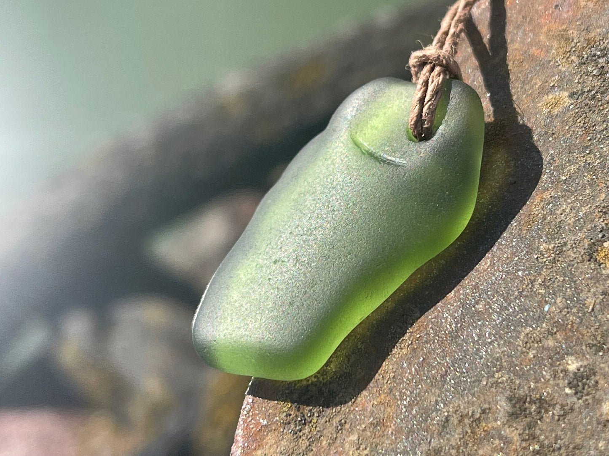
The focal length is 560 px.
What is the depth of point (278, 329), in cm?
8.8
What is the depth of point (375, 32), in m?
0.163
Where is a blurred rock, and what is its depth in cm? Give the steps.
Pixel: (204, 236)
Opposite edges: (165, 268), (258, 192)
Span in pixels = √((258 - 165)² + (268 - 192)²) = 120 px
Physical span ≈ 3.5 cm
Distance = focal length · physical span / span in pixels = 560 · 3.5 / 120 = 16.3 cm
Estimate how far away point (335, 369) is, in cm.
9.3
